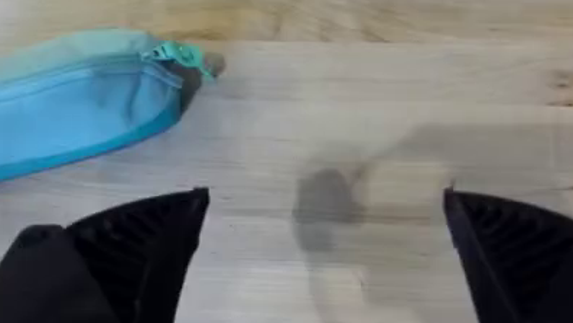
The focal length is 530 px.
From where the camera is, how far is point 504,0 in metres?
0.381

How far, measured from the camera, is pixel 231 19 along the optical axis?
16.45 inches

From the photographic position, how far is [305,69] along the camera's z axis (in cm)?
40.6

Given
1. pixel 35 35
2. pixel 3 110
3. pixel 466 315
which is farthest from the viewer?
pixel 35 35

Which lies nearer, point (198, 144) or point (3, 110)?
point (3, 110)

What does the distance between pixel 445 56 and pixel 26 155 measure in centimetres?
31.8

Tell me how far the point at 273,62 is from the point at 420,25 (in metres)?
0.116

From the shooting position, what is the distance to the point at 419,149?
389mm

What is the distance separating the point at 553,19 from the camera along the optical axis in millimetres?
375

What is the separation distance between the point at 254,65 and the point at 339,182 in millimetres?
113

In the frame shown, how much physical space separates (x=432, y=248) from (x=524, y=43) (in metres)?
0.166

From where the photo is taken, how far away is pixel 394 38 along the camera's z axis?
395 millimetres

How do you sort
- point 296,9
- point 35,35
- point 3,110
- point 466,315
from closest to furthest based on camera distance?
point 3,110, point 466,315, point 296,9, point 35,35

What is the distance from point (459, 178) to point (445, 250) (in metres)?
0.054

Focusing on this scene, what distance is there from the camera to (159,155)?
0.425 m

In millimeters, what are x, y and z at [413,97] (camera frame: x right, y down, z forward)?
(96, -48, 391)

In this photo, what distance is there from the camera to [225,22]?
419mm

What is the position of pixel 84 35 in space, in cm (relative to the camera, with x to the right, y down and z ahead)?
(-14.0, -8.8, 37.8)

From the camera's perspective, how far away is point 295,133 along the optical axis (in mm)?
406

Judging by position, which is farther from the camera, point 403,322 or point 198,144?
point 198,144

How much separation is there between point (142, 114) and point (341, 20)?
0.164 m

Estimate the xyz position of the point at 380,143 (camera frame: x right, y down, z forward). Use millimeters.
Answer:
(71, -14, 394)

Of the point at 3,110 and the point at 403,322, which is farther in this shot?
the point at 403,322
